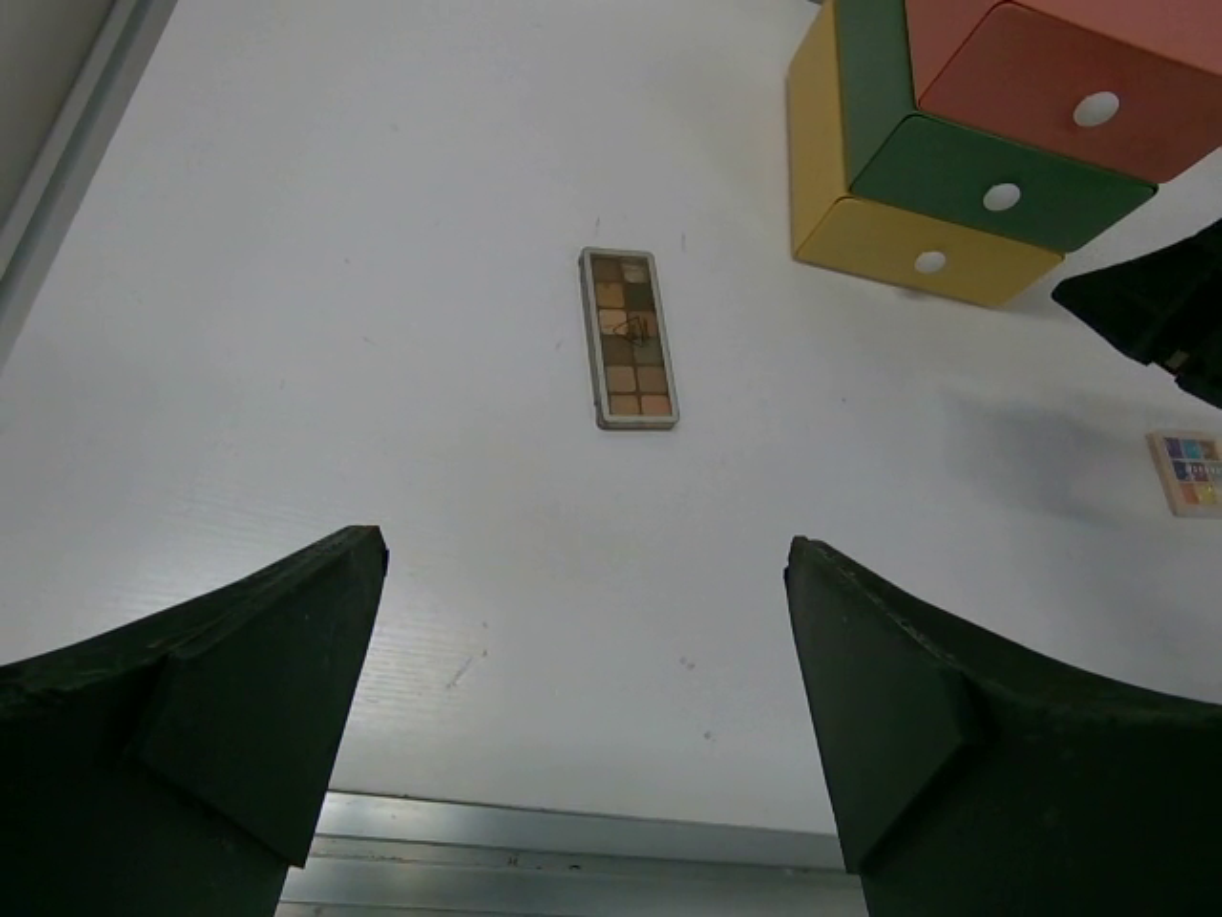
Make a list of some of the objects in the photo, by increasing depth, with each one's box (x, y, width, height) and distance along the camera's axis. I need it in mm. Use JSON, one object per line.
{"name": "colorful drawer box", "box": [907, 0, 315, 181], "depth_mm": 403}
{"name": "colorful drawer box", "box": [836, 0, 319, 252], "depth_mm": 462}
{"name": "colorful eyeshadow palette", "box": [580, 248, 100, 182], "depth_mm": 480}
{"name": "colorful drawer box", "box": [789, 0, 273, 306], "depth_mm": 525}
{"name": "colorful eyeshadow palette", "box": [1148, 432, 74, 86], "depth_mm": 601}

